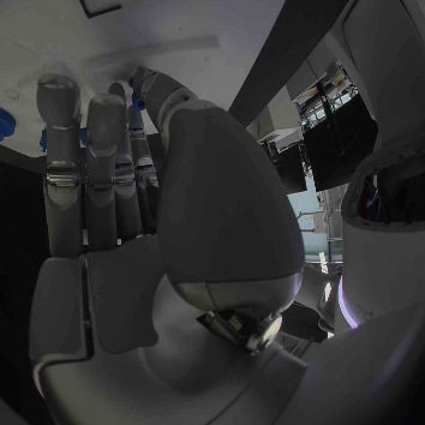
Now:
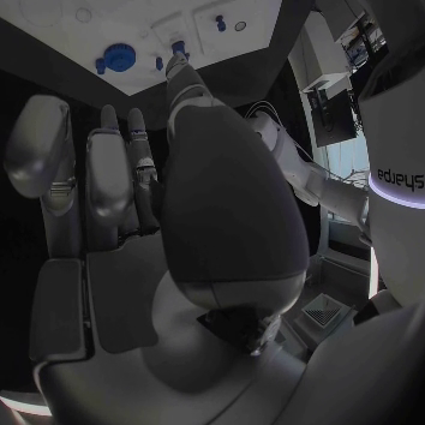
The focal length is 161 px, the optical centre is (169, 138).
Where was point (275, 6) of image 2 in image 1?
[242, 69]
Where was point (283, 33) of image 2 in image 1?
[246, 104]
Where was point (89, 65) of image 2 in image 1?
out of view
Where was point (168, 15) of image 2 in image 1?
[40, 70]
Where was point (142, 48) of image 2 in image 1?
[22, 113]
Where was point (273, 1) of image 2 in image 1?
[239, 61]
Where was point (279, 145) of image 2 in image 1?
hidden
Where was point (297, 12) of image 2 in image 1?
[271, 80]
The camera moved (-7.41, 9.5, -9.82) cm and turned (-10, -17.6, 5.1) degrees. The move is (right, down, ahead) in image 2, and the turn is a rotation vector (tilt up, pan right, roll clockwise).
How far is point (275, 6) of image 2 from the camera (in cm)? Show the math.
Match in image 1: (242, 69)
Lens distortion: too large to triangulate
Estimated depth ≈ 21.1 cm
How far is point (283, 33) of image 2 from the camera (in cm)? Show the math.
Match in image 1: (246, 104)
Lens distortion: too large to triangulate
Estimated depth ≈ 27.8 cm
